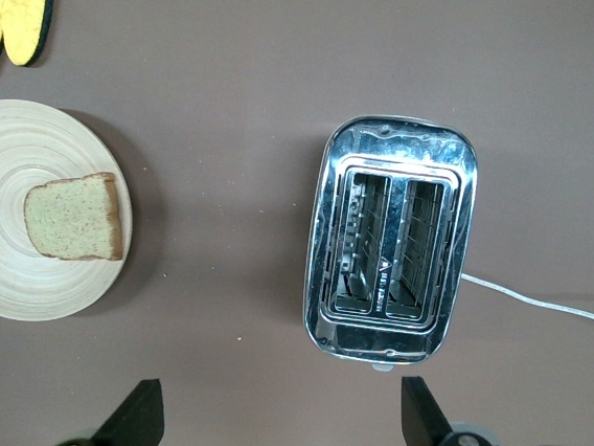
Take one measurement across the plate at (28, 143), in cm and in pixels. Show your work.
Actual span ≈ 29.7 cm
Edge pixels: (51, 108), (51, 318)
Span in the image = 318 - 108 = 210 px
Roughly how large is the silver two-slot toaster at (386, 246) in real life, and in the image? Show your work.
Actual span ≈ 24.5 cm
Edge pixels: (368, 360), (407, 119)
Span in the image = sqrt((407 - 368)^2 + (360 - 119)^2) = 244 px
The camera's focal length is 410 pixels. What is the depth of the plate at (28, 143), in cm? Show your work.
Distance = focal length * actual span / span in the image = 410 * 29.7 / 210 = 58.0 cm
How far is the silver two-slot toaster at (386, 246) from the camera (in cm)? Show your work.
Distance = focal length * actual span / span in the image = 410 * 24.5 / 244 = 41.2 cm
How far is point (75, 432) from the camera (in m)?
0.64
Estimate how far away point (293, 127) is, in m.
0.56
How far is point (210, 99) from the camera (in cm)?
55.7
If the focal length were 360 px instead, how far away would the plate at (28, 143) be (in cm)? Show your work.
Distance = focal length * actual span / span in the image = 360 * 29.7 / 210 = 50.9 cm
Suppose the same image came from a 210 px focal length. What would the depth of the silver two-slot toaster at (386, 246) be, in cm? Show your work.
Distance = focal length * actual span / span in the image = 210 * 24.5 / 244 = 21.1 cm
